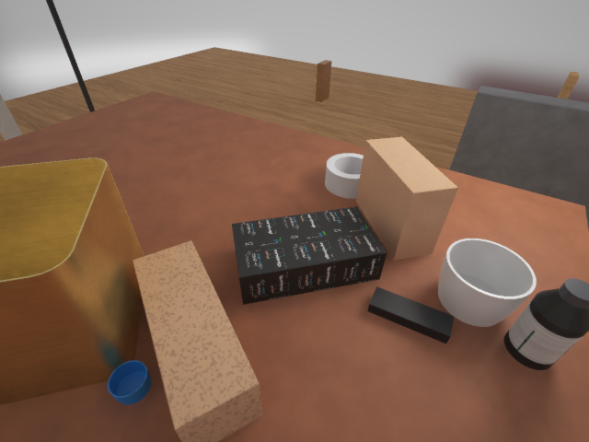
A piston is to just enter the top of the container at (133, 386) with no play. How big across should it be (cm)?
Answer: about 3.8 centimetres
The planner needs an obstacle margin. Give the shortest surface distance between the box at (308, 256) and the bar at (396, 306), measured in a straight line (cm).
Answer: about 2.4 centimetres
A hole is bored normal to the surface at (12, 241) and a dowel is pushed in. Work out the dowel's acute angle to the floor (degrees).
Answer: about 0 degrees
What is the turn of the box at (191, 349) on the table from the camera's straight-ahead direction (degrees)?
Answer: about 30 degrees
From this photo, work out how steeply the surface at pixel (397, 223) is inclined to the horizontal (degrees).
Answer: about 90 degrees
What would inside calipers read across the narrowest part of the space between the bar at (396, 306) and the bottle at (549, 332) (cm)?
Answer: about 6.7 centimetres
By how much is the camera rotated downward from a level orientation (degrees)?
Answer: about 39 degrees
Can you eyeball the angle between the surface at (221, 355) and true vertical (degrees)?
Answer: about 90 degrees
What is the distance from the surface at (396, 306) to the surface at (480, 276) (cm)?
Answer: about 15.7 centimetres
